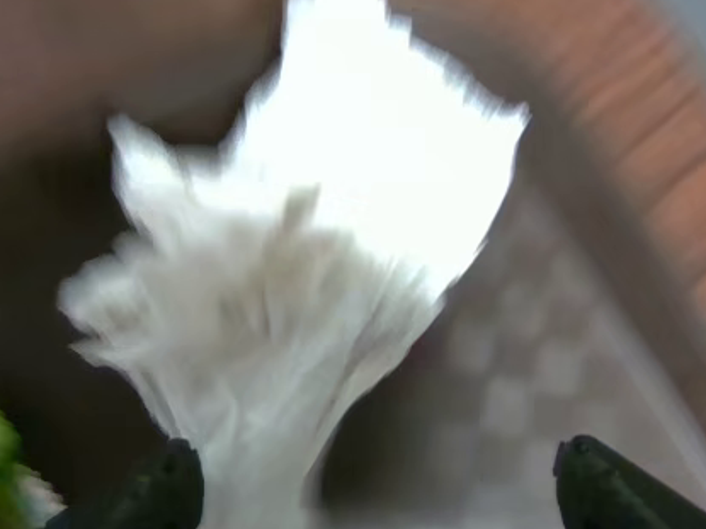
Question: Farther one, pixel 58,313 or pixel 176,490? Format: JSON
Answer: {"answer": "pixel 58,313"}

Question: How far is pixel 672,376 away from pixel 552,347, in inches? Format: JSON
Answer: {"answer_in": 1.4}

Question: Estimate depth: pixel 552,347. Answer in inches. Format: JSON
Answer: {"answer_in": 5.3}

